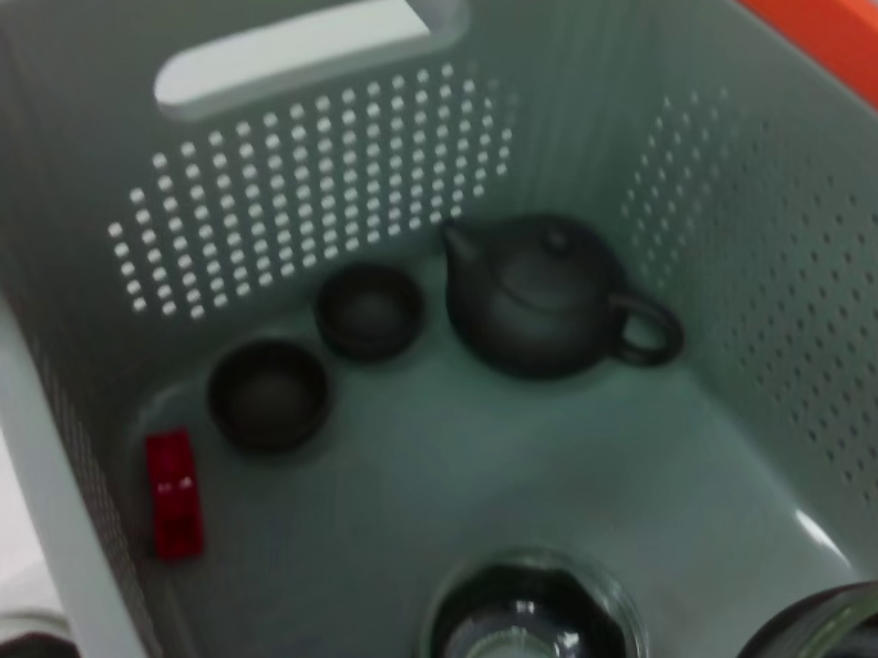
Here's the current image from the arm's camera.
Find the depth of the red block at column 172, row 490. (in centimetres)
35.3 cm

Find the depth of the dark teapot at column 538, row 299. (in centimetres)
38.5 cm

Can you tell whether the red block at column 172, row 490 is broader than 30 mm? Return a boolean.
False

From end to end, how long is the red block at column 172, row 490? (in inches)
2.0 in

